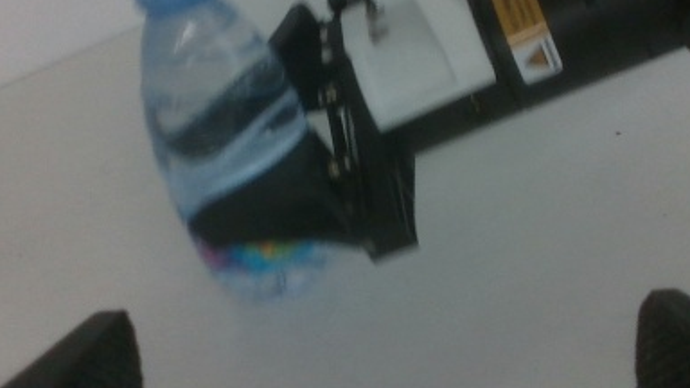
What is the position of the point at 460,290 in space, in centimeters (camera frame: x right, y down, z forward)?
(5.7, 4.8, 40.2)

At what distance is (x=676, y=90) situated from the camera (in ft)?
1.61

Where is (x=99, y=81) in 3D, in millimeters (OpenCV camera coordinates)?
(-182, -84, 609)

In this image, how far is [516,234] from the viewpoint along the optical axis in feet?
1.39

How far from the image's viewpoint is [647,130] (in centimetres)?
46.7

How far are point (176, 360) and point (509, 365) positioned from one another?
0.16 metres

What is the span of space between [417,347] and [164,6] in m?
0.19

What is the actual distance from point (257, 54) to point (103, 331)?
0.20 metres

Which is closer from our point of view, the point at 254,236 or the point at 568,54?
the point at 568,54

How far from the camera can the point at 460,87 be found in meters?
0.29

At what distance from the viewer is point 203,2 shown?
292mm

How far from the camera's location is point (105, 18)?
62.6cm

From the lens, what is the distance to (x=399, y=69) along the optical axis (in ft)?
0.96

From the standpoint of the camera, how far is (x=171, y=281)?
0.44m

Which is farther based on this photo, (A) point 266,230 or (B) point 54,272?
(B) point 54,272

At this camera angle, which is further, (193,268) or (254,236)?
(193,268)

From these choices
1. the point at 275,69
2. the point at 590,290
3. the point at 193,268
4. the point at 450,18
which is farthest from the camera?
the point at 193,268

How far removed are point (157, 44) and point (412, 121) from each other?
0.10m

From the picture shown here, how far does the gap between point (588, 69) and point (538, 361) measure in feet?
0.46

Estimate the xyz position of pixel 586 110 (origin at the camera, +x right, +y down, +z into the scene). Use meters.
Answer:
(0.148, -0.051, 0.491)

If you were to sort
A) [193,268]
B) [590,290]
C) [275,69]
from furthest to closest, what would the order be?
1. [193,268]
2. [590,290]
3. [275,69]

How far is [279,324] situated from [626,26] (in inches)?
8.66

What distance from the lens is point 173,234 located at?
0.47 m
